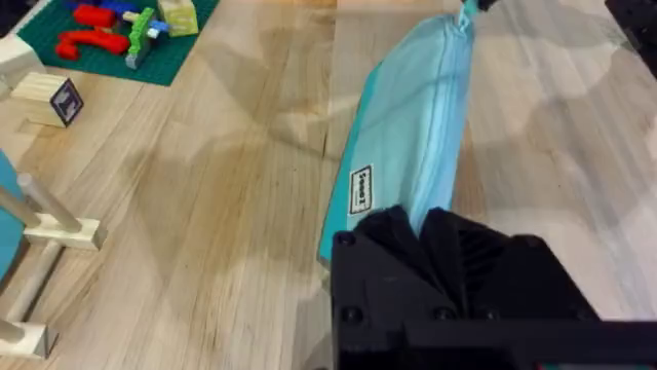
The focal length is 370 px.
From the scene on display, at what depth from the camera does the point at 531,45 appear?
0.448 m

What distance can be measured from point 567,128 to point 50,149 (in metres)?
0.461

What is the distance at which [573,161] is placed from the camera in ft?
1.129

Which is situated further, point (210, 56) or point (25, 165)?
point (210, 56)

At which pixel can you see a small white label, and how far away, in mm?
(361, 190), 241 mm

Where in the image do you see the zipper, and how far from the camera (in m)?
[443, 98], 0.229 m

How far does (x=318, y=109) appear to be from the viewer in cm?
34.9

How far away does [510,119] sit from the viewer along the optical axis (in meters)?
0.369

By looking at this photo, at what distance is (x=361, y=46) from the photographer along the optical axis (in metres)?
0.411

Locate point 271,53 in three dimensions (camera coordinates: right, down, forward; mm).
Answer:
(-56, -139, 387)

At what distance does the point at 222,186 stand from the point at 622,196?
34.2 centimetres

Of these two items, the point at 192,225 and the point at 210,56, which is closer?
the point at 192,225

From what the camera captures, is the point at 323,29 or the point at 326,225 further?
the point at 323,29

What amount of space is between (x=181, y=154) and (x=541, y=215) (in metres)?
0.297

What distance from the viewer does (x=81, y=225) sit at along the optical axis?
0.241 m

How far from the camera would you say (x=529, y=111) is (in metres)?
0.379

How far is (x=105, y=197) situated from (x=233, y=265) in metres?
0.110

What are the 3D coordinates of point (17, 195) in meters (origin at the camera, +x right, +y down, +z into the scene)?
(-0.190, 0.004, 0.231)

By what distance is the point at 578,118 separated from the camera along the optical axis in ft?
1.249
